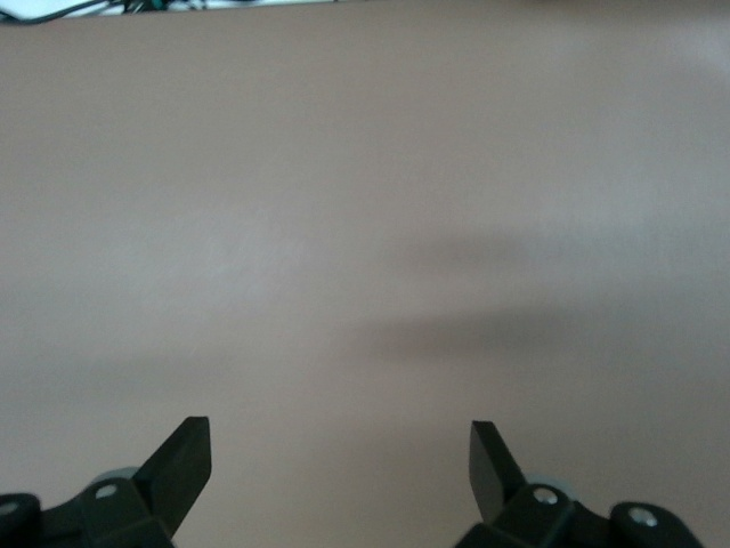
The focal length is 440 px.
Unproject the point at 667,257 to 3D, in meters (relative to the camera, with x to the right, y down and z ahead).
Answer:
(0.281, -0.020, 0.412)

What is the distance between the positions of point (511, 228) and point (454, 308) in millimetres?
91

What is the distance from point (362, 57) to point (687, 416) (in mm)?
455

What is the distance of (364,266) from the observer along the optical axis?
41.1 centimetres

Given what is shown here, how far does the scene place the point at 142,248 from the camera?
0.410 metres

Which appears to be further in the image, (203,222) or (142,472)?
(203,222)

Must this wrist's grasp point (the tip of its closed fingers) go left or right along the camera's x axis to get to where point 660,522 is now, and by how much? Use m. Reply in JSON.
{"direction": "right", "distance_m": 0.073}

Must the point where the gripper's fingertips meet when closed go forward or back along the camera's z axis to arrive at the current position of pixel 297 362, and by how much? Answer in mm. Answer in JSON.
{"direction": "forward", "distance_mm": 250}

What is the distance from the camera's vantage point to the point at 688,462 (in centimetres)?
41.8

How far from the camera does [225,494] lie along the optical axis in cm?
41.9

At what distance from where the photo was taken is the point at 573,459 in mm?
418

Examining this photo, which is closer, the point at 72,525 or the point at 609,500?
the point at 72,525

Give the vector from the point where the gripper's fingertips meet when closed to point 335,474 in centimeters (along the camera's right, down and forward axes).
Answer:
(-2.1, 12.3, 25.4)

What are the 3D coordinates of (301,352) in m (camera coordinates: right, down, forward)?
(-0.063, 0.069, 0.414)

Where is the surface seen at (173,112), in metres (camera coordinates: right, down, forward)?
(-0.180, -0.154, 0.406)

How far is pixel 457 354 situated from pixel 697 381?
0.230m

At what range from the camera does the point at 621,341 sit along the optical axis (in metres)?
0.414

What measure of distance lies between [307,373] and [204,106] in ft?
0.870

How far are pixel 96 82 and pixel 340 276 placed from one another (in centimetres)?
28.8

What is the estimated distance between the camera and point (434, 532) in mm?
420

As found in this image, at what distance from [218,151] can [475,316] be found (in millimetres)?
283

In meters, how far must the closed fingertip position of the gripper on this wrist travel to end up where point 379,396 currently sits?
0.257

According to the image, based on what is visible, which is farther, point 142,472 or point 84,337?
point 84,337

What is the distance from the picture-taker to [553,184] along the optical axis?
0.409m

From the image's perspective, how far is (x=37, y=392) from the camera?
415 millimetres
